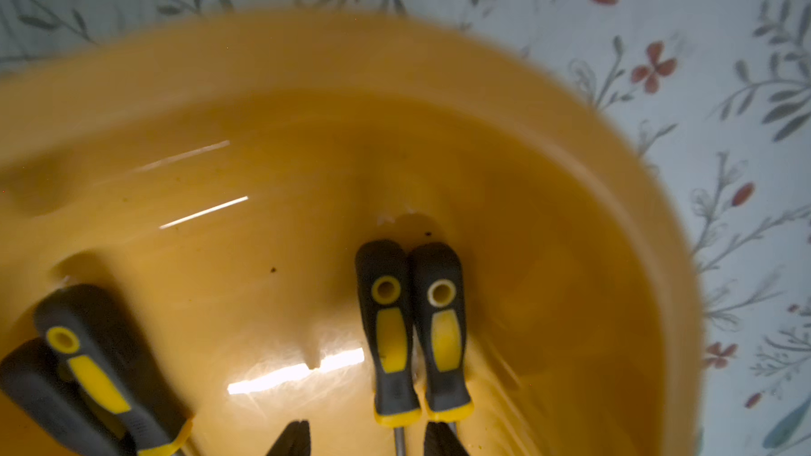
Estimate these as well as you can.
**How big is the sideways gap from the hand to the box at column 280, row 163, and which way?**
left by 0.027 metres

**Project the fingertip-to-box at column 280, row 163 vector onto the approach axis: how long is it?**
0.027 metres

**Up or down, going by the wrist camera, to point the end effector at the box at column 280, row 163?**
up

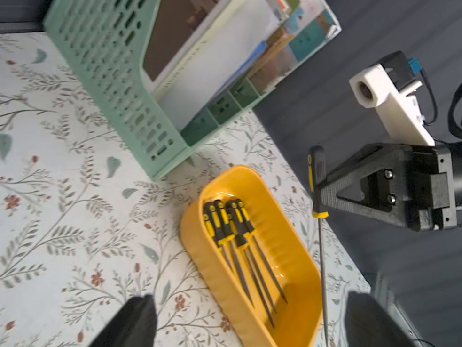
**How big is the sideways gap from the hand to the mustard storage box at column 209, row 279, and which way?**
left by 0.046 metres

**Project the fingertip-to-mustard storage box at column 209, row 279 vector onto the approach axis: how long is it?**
0.219 metres

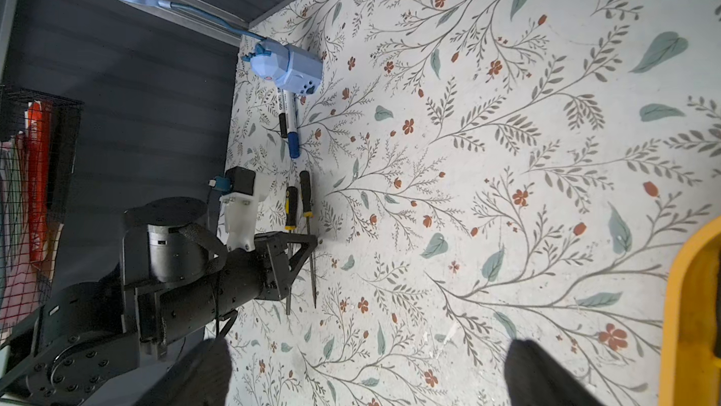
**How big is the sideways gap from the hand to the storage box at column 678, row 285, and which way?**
right by 0.149 metres

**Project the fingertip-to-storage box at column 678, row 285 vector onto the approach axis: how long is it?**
0.062 metres

